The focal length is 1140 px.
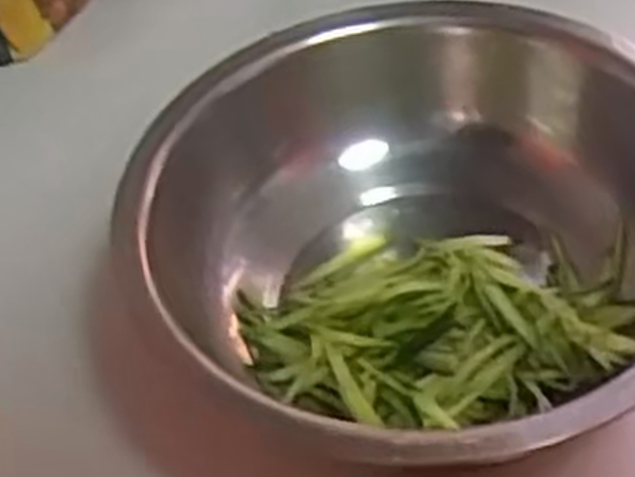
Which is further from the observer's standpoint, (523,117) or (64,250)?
(64,250)

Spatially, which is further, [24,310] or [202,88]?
[24,310]

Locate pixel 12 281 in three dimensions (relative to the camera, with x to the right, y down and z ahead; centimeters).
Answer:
(-19.4, 2.7, 72.6)

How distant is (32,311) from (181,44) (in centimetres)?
21.9

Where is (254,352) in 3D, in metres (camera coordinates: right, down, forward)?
(-0.031, 0.055, 0.562)

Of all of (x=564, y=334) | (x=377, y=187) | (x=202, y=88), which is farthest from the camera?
(x=377, y=187)

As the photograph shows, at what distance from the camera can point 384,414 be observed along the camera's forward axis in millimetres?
512

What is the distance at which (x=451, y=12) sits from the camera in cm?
61.3

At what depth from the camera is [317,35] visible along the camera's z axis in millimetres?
611

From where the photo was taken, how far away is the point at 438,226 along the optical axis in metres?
0.624

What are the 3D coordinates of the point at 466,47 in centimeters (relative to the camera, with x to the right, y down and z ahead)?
(8.0, -10.3, 60.5)

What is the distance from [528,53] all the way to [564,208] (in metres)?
0.087

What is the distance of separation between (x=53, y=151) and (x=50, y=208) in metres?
0.038

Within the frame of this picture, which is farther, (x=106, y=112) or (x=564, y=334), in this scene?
(x=106, y=112)

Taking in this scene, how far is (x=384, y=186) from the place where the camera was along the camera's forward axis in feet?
2.083

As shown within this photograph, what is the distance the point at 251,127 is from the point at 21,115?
0.234m

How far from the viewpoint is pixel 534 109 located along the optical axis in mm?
598

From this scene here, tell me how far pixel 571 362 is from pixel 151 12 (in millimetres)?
430

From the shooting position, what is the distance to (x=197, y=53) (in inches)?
32.00

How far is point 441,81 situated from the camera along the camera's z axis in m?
0.613

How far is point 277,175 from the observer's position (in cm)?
57.8

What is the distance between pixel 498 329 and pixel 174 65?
378 millimetres

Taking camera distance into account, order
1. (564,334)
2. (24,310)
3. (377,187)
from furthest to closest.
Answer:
1. (24,310)
2. (377,187)
3. (564,334)
